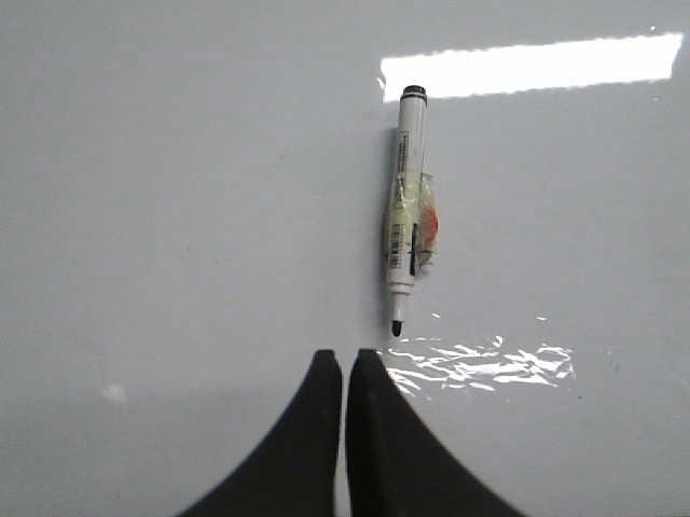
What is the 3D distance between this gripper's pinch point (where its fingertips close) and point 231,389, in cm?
17.4

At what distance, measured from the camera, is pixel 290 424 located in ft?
0.27

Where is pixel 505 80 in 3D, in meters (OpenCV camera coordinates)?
(0.096, -0.095, 0.323)

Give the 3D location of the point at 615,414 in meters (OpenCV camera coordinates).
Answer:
(0.137, 0.090, 0.273)

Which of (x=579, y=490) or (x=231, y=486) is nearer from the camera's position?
(x=231, y=486)

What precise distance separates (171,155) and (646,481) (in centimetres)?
30.4

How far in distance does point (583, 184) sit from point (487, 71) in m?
0.09

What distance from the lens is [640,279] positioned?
0.955 ft

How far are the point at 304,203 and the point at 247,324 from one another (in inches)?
2.93

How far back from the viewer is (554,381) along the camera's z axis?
277 millimetres

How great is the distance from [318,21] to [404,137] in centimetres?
10.7

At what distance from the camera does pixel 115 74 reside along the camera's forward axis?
12.65 inches

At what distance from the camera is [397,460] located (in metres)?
0.07

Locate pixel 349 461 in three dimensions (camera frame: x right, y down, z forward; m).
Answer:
(0.001, 0.044, 0.104)

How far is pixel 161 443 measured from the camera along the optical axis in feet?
0.87

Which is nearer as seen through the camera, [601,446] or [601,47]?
[601,446]

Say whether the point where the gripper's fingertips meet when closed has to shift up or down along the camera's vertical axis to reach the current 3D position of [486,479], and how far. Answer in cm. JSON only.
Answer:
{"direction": "down", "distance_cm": 8.7}

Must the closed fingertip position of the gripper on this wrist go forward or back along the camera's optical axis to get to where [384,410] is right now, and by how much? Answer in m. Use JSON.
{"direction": "back", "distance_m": 0.029}

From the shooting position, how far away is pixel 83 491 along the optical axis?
0.26 metres

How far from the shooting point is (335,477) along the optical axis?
6.9 centimetres

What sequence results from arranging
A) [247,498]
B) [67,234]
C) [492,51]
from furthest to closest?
[492,51] > [67,234] > [247,498]

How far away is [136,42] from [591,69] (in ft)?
0.91

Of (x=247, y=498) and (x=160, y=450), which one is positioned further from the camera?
(x=160, y=450)

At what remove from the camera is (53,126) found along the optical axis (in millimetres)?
312

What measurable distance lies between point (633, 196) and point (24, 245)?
13.36 inches

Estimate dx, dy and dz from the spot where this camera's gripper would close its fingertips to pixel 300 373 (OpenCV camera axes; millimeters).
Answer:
(-23, 38, 160)

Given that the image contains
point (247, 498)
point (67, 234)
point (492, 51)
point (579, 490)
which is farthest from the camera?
point (492, 51)
